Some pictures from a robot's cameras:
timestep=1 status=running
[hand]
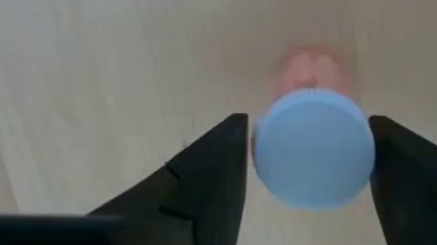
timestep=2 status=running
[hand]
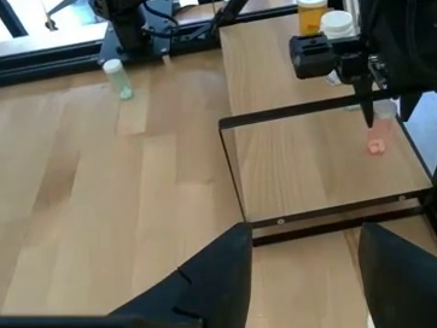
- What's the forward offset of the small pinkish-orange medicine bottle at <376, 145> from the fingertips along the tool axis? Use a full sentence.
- The remaining forward travel before the fingers are even with the small pinkish-orange medicine bottle at <376, 145> is 335 millimetres.
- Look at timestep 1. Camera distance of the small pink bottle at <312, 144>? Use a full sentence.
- The image puts the small pink bottle at <312, 144> at a depth of 91 millimetres.
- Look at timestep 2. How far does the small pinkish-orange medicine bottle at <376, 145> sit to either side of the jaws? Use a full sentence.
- Laterally, the small pinkish-orange medicine bottle at <376, 145> lies away from the gripper tips by 109 millimetres right.
